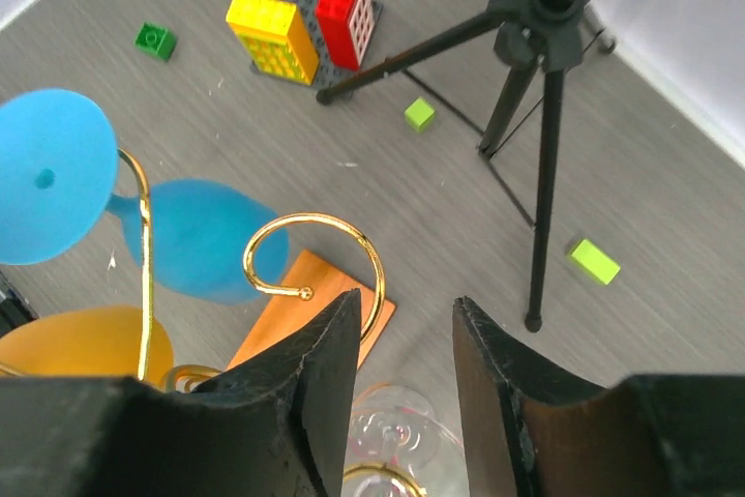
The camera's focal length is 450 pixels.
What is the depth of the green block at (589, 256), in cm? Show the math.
Actual size ≈ 5.2 cm
Edge pixels: (576, 246), (613, 277)
Apparent size = sqrt((613 - 576)^2 + (277 - 246)^2) = 48 px
Depth = focal length * actual size / apparent size = 450 * 5.2 / 48 = 48.8 cm
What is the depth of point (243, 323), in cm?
50.3
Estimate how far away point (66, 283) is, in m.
0.510
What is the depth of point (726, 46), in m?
0.455
